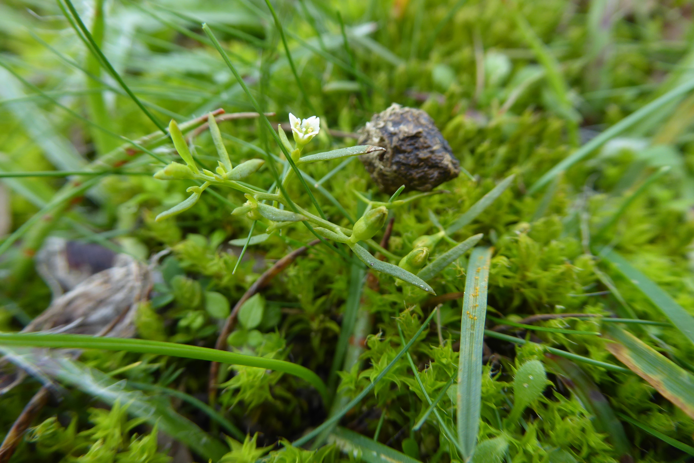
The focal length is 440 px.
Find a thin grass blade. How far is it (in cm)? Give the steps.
Position in the image: (365, 390)
Edge pixels: (294, 446), (437, 310)
Span in pixels = √((437 − 294)² + (446 − 310)²) = 197 px
Real span ≈ 2.3 cm
Depth = focal length × real span ÷ span in pixels = 440 × 2.3 ÷ 197 = 5.1 cm
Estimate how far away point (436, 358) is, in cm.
5.2
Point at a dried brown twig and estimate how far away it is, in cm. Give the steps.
Position in the image: (241, 302)
Edge pixels: (207, 395), (314, 240)
Span in pixels = √((314 − 207)² + (395 − 240)²) = 188 px
Real span ≈ 2.6 cm
Depth = focal length × real span ÷ span in pixels = 440 × 2.6 ÷ 188 = 6.1 cm
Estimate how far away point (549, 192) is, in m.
0.069
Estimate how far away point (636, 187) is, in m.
0.079
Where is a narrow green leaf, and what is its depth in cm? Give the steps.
Position in the image: (472, 349)
Edge pixels: (466, 459), (478, 247)
Span in pixels = √((478 − 466)² + (459 − 247)²) = 212 px
Real span ≈ 2.3 cm
Depth = focal length × real span ÷ span in pixels = 440 × 2.3 ÷ 212 = 4.8 cm
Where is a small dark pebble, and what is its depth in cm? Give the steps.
Position in the image: (407, 151)
Edge pixels: (366, 125), (452, 179)
Span in pixels = √((452 − 366)² + (179 − 125)²) = 102 px
Real span ≈ 1.3 cm
Depth = focal length × real span ÷ span in pixels = 440 × 1.3 ÷ 102 = 5.6 cm
